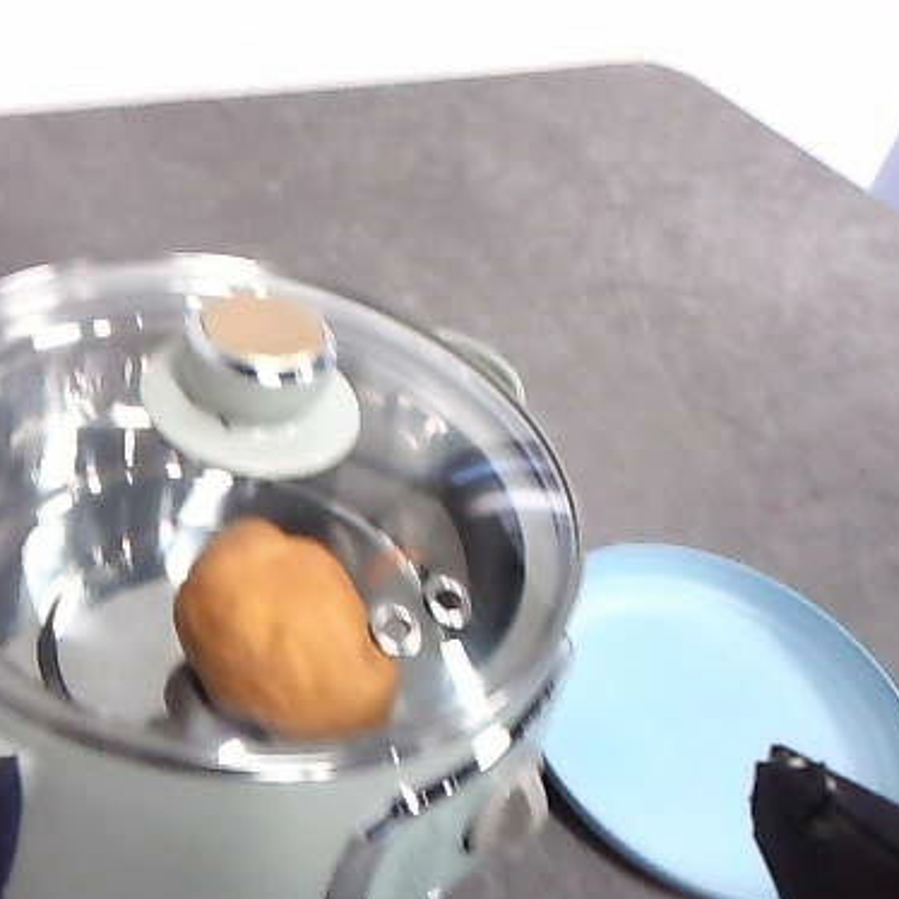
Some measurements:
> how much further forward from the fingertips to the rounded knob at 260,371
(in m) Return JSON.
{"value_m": 0.206}
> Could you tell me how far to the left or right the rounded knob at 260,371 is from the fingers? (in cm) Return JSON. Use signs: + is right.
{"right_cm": -3.9}
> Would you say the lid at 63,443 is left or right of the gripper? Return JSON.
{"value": "left"}
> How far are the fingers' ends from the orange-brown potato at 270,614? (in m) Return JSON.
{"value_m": 0.255}
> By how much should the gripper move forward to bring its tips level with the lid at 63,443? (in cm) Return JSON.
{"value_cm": 30.3}
